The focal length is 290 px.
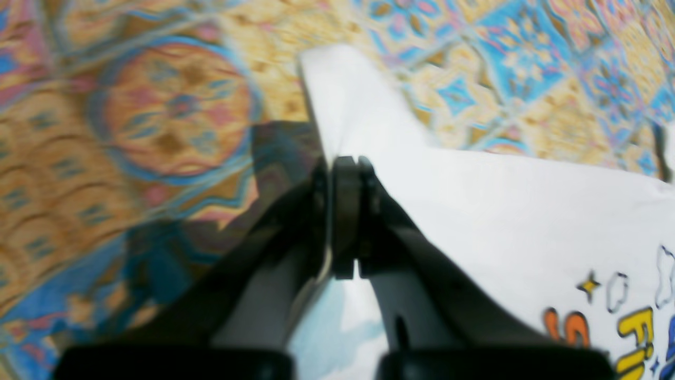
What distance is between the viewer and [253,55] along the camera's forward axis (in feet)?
0.605

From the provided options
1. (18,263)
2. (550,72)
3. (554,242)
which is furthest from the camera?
(550,72)

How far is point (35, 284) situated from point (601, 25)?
50.6cm

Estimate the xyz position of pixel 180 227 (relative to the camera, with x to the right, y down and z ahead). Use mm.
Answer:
(-93, 20, 163)

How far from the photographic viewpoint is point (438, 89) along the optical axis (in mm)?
223

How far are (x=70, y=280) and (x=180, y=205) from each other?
0.211ft

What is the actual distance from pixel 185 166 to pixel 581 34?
1.247 ft

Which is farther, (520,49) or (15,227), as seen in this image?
(520,49)

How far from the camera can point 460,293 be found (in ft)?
0.204

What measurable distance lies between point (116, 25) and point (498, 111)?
0.275 metres

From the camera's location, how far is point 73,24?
0.159 metres

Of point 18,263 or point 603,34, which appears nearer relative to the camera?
point 18,263

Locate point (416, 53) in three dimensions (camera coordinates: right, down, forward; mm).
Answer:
(57, -107, 220)

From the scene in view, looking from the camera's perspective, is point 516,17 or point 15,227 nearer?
point 15,227

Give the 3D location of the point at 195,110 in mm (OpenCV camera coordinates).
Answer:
(-88, -50, 172)

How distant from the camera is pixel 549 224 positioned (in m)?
0.225

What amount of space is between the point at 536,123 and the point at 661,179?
0.602 ft

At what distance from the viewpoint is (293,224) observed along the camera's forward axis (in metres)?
0.085

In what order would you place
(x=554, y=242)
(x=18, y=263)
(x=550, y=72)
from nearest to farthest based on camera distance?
(x=18, y=263), (x=554, y=242), (x=550, y=72)

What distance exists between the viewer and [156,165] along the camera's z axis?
16.3 cm

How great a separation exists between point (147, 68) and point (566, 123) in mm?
337

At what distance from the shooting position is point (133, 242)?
0.512ft

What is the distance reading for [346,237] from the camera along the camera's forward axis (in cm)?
9.8
